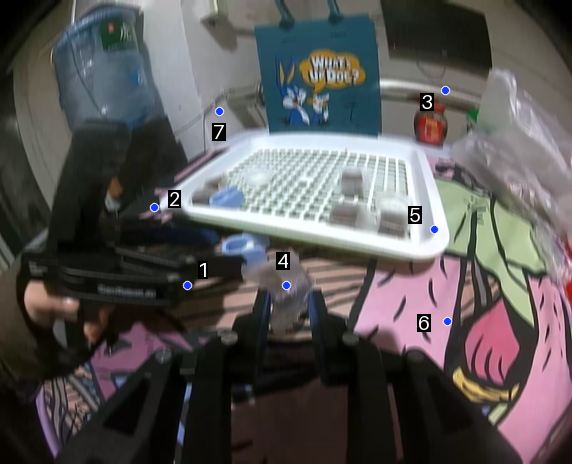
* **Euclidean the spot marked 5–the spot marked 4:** 127 mm
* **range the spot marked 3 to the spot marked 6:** 538 mm
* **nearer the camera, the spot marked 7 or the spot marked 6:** the spot marked 6
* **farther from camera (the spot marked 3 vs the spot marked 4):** the spot marked 3
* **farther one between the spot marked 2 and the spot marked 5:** the spot marked 2
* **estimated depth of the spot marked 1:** 120 mm
